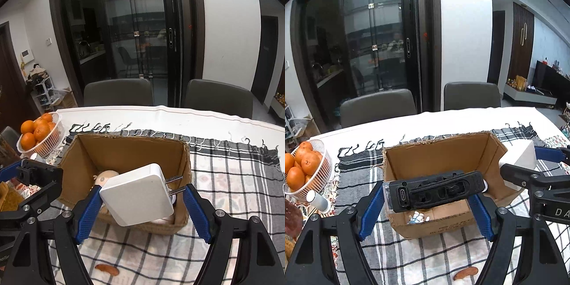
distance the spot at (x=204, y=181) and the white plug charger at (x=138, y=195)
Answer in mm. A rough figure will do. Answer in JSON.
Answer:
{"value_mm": 291}
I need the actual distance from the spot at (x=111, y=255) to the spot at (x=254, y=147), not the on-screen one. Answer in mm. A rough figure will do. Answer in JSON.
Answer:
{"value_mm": 572}
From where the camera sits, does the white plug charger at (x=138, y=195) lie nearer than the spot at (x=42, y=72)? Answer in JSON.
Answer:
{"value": true}
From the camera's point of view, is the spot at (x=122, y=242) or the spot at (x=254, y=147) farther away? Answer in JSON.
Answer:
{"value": "spot at (x=254, y=147)"}
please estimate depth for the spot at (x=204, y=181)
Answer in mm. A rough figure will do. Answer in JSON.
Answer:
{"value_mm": 326}
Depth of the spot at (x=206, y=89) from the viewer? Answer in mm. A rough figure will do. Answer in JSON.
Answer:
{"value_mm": 549}
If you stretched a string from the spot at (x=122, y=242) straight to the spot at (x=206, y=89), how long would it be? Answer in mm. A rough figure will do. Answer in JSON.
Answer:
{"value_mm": 662}
